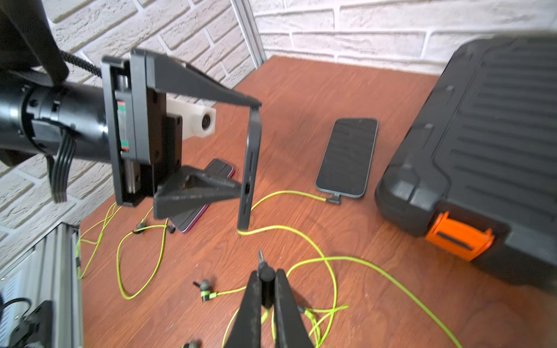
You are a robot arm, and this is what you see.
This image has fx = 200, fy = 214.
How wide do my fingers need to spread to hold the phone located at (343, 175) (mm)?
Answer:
Best guess: 69 mm.
